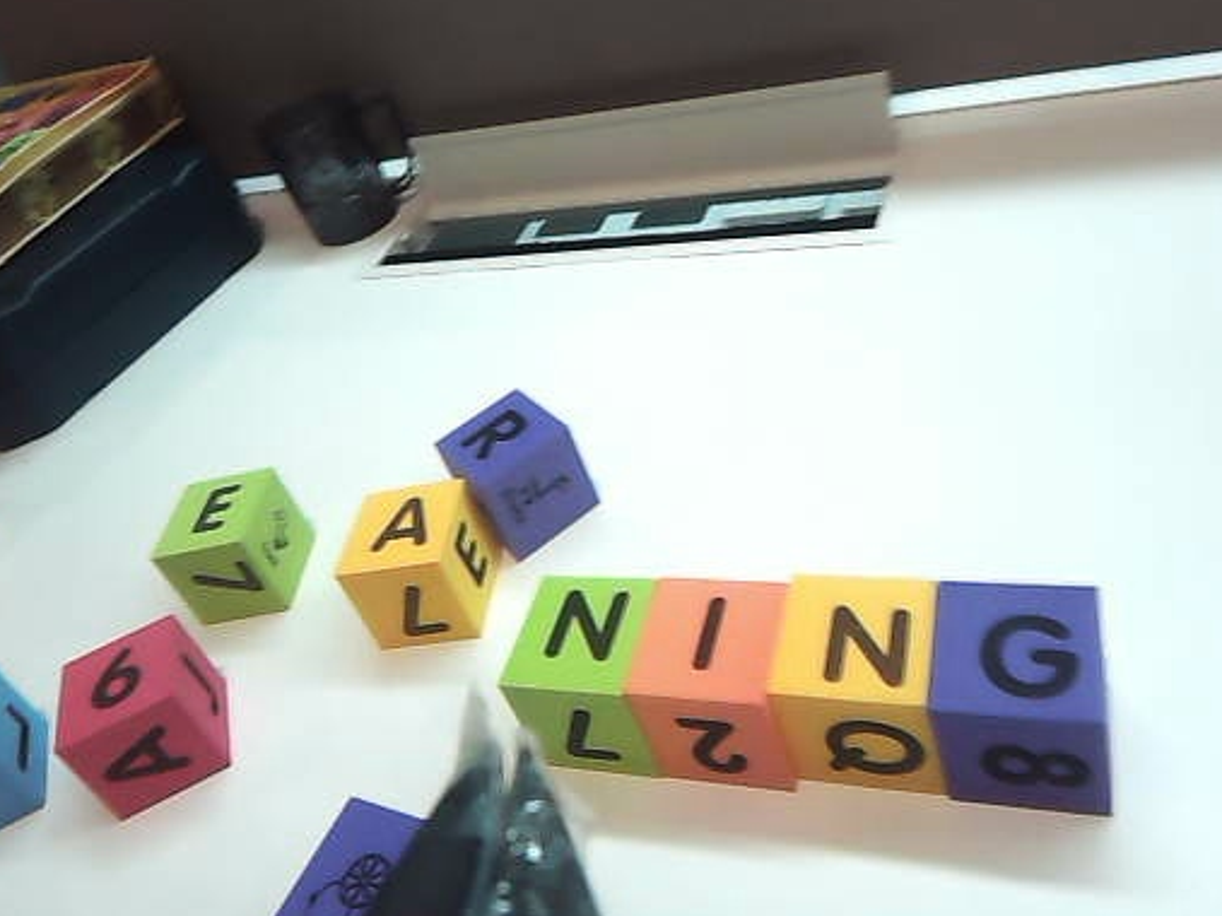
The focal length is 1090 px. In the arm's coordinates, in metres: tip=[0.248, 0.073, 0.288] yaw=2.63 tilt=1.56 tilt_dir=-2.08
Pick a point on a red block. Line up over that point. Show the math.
Red block: pixel (143, 714)
Going straight down, the gripper lands: below the image
Error right in the image ≈ -0.268 m
Error up in the image ≈ 0.243 m
Image right, in the arm's axes = (cos(yaw), sin(yaw)) = (cos(2.63), sin(2.63)) = (-0.872, 0.490)
Image up, in the arm's axes = (-sin(yaw), cos(yaw)) = (-0.490, -0.872)
Move = error right × image right + error up × image up = -0.268 × (-0.872, 0.490) + 0.243 × (-0.490, -0.872) = (0.115, -0.343) m
New position = tip + move = (0.248, 0.073) + (0.115, -0.343) = (0.363, -0.270) m
Length of the move = √(0.115² + (-0.343)²) = 0.362 m
Lined up before moving (within 0.02 m)? 0.362 ≥ 0.02, so no
